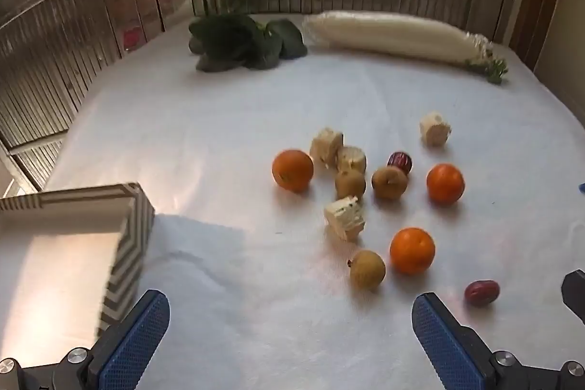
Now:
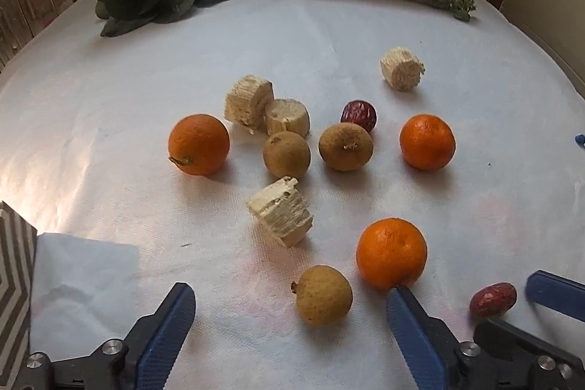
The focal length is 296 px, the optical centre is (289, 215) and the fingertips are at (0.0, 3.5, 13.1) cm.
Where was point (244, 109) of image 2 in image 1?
[324, 150]
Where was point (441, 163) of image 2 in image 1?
[453, 199]
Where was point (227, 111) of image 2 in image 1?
[312, 150]
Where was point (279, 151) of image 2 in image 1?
[346, 181]
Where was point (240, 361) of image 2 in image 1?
[307, 310]
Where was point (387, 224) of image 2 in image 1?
[410, 230]
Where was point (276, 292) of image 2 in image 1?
[336, 267]
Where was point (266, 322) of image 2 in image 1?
[328, 285]
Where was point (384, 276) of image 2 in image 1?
[405, 261]
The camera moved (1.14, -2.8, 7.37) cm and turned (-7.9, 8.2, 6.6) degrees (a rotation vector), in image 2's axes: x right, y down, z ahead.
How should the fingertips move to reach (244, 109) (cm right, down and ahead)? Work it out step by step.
Same point in image 1: (324, 150)
Lens distortion: too large to triangulate
Depth by eye ~ 15.3 cm
Right of the camera ~ -2.5 cm
Down from the camera ~ -5.8 cm
From the fingertips = (right, down, depth) - fingertips = (-2.5, -5.8, 15.3) - (0.0, 3.5, 13.1) = (-2.5, -9.3, 2.2) cm
Between the fingers? no
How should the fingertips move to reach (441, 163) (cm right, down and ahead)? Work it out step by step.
Same point in image 1: (453, 199)
Lens distortion: too large to triangulate
Depth by eye ~ 15.0 cm
Right of the camera ~ 8.6 cm
Down from the camera ~ -3.0 cm
From the fingertips = (right, down, depth) - fingertips = (8.6, -3.0, 15.0) - (0.0, 3.5, 13.1) = (8.6, -6.5, 1.9) cm
Between the fingers? no
